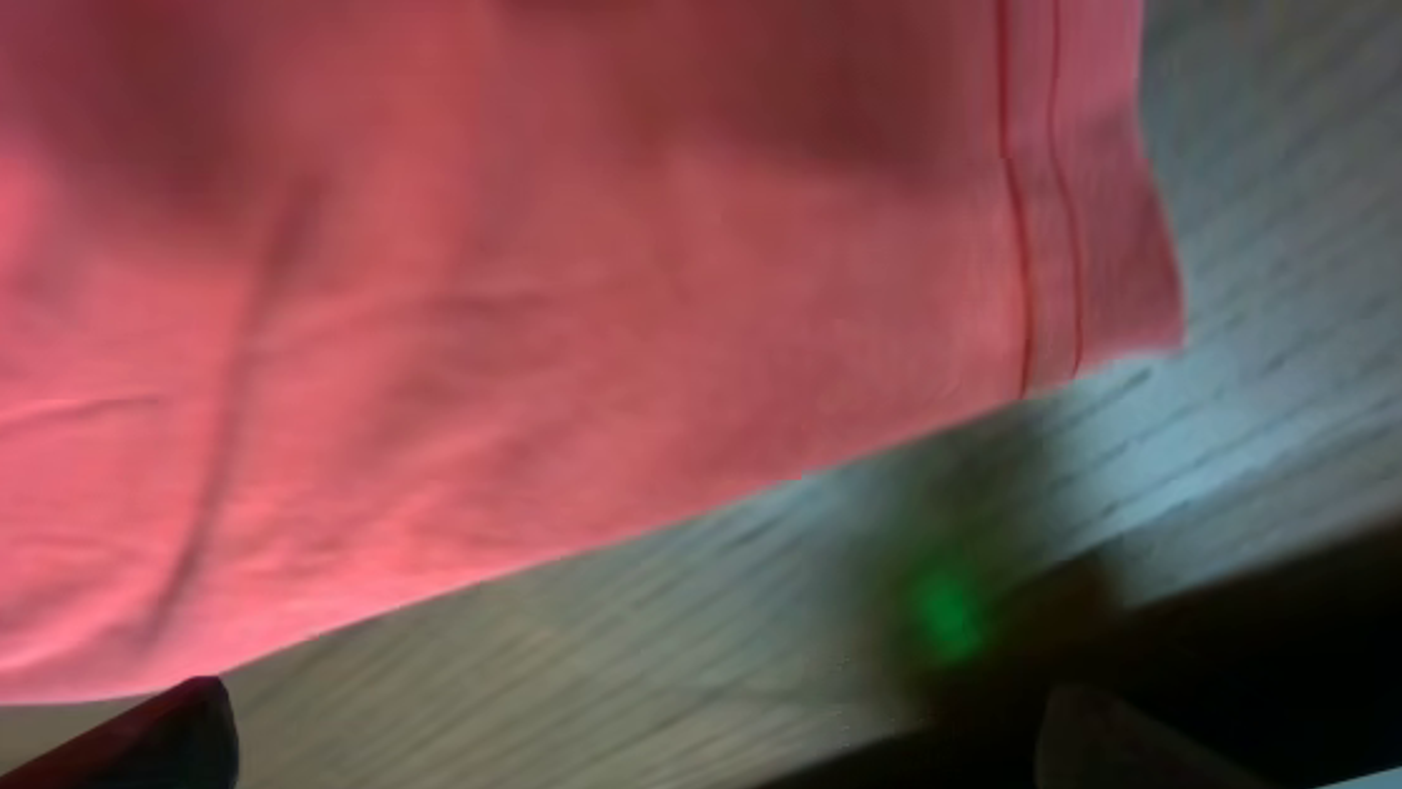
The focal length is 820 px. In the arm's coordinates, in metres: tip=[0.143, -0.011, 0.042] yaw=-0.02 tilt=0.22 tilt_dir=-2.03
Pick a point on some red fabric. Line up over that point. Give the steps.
Red fabric: pixel (365, 295)
Going straight down, the gripper lands at: (668, 442)
Gap right in the picture ≈ -0.050 m
Gap up in the picture ≈ 0.027 m
Picture right, in the arm's axes = (cos(yaw), sin(yaw)) = (cos(-0.02), sin(-0.02)) = (1.000, -0.020)
Picture up, in the arm's axes = (-sin(yaw), cos(yaw)) = (0.020, 1.000)
Move = gap right × picture right + gap up × picture up = -0.050 × (1.000, -0.020) + 0.027 × (0.020, 1.000) = (-0.049, 0.028) m
Target = tip + move = (0.143, -0.011) + (-0.049, 0.028) = (0.094, 0.017) m
Distance to move = √((-0.049)² + 0.028²) = 0.056 m
Lined up to begin with (within 0.02 m)? 0.056 ≥ 0.02, so no
